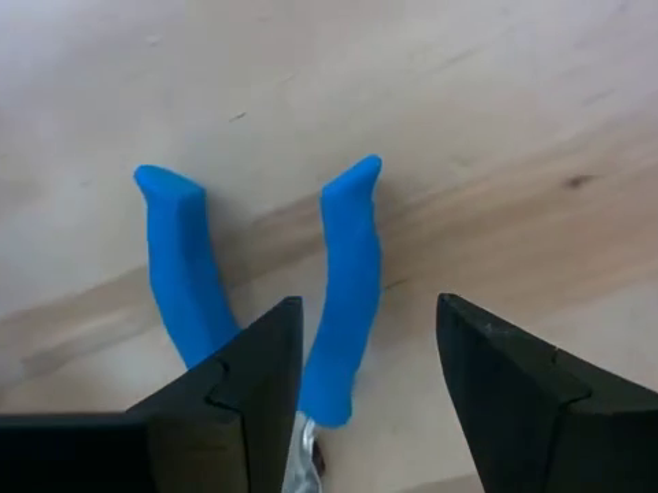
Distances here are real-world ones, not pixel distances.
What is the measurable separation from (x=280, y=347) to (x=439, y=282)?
6.0 centimetres

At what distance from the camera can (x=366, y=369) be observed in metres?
0.135

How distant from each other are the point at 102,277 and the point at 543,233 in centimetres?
13.2

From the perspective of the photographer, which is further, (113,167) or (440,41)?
(113,167)

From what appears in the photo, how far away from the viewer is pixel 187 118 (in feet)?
0.410

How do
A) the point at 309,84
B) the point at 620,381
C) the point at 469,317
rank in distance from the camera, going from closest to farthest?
1. the point at 620,381
2. the point at 469,317
3. the point at 309,84

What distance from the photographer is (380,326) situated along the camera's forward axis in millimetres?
131

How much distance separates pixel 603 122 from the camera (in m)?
0.107

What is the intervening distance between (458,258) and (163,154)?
0.088 metres

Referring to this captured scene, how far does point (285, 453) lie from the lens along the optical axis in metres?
0.088

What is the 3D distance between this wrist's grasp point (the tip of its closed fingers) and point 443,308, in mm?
17

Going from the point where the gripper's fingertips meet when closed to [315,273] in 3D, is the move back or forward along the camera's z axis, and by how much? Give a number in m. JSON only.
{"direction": "forward", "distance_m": 0.021}

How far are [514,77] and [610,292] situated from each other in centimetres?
6.2

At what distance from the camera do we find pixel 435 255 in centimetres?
12.3

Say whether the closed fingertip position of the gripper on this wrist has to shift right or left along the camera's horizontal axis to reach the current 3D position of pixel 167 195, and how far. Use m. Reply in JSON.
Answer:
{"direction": "left", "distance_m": 0.054}

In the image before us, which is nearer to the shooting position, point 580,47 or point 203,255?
point 580,47

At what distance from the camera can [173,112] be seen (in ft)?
0.411

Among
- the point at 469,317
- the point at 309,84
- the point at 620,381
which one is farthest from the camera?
the point at 309,84

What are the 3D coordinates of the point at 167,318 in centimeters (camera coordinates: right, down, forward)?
(-4.4, 2.0, 12.4)

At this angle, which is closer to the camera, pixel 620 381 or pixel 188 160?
pixel 620 381

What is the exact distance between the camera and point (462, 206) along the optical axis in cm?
11.8

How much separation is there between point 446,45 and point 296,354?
3.21 inches

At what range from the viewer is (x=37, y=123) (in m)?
0.133

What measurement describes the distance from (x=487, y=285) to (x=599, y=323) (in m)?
0.032

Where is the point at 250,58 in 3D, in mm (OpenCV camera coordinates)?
(-21, -50, 118)

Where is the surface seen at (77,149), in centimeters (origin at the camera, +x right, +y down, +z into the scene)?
(-7.4, -2.9, 13.3)

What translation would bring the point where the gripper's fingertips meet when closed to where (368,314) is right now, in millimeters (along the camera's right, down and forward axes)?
(-2, 0, 10)
